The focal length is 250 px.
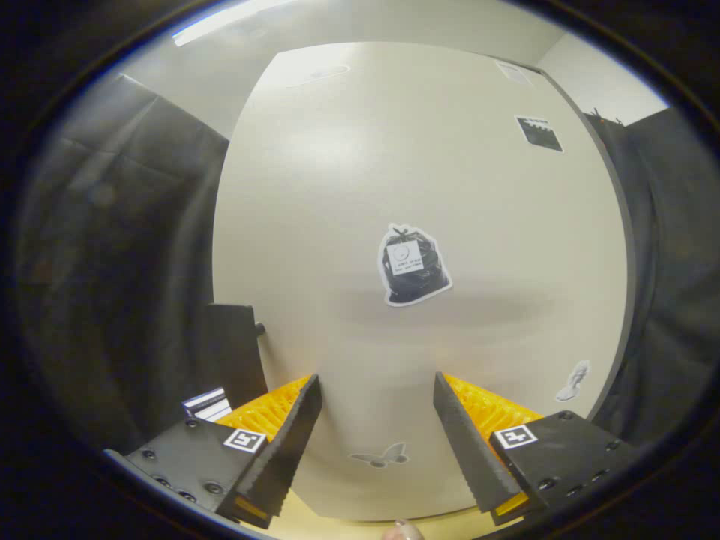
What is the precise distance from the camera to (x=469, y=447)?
67mm

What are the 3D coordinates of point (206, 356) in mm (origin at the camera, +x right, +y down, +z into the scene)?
(-481, 294, 606)

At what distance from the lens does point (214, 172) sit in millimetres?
697

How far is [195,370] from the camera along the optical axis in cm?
54.7

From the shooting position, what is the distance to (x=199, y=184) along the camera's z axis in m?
0.638

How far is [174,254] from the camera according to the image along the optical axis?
0.557m

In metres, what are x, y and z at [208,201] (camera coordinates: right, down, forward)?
(-0.513, -0.267, 0.685)

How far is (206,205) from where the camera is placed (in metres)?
0.679

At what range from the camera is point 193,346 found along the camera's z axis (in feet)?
1.869

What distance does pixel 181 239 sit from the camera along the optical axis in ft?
1.909

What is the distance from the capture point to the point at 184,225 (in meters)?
0.593

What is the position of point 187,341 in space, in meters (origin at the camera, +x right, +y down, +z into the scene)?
(-0.508, 0.226, 0.554)
